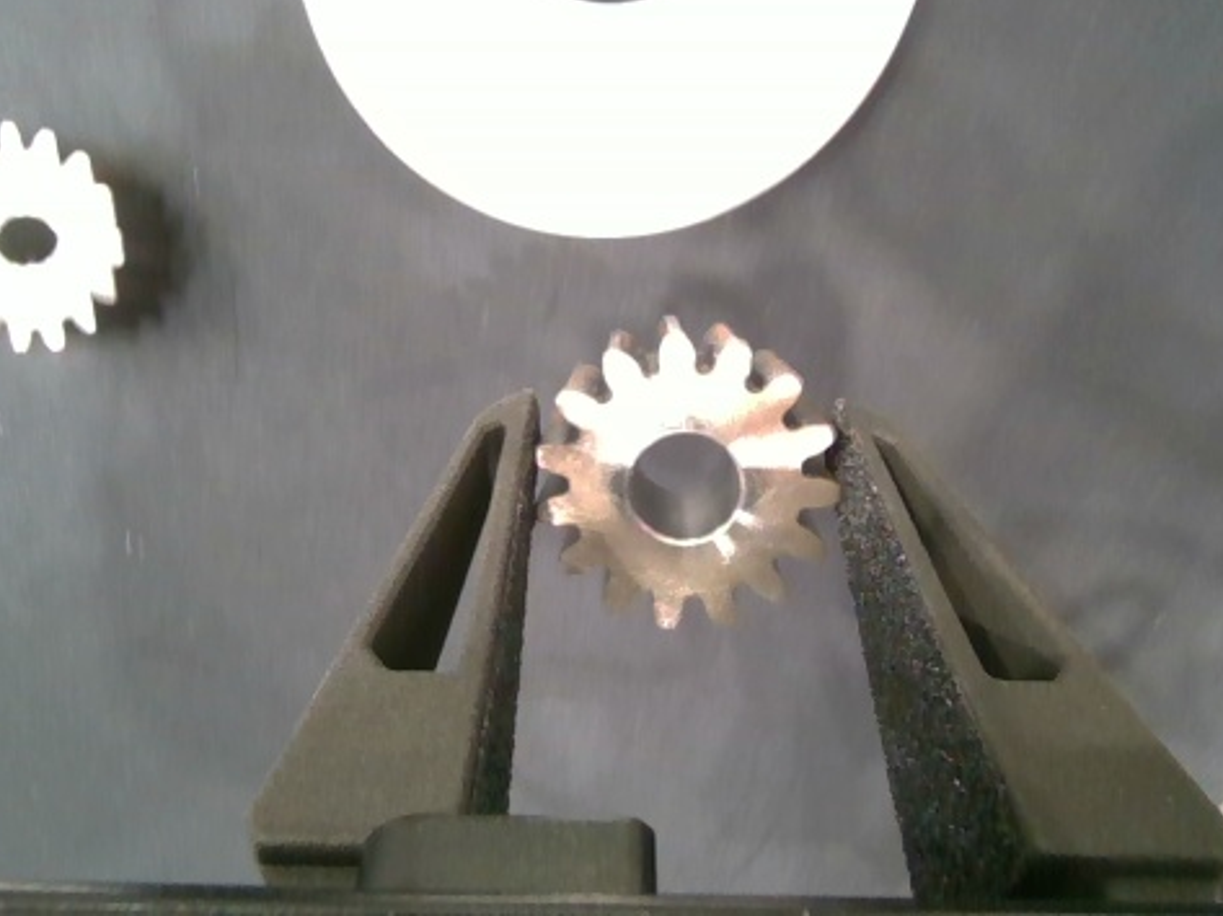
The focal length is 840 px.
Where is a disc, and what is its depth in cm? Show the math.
Pixel: (603, 117)
Opposite edges: (358, 111), (854, 111)
Size in the image = 854 - 358 = 496 px
Actual size ≈ 10.7 cm
Distance from the camera = focal length * actual size / size in the image = 840 * 10.7 / 496 = 18.1 cm
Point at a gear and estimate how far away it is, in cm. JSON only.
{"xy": [24, 226], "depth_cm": 17.5}
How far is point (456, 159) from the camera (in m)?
0.182
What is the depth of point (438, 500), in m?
0.095
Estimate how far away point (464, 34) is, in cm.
17.8
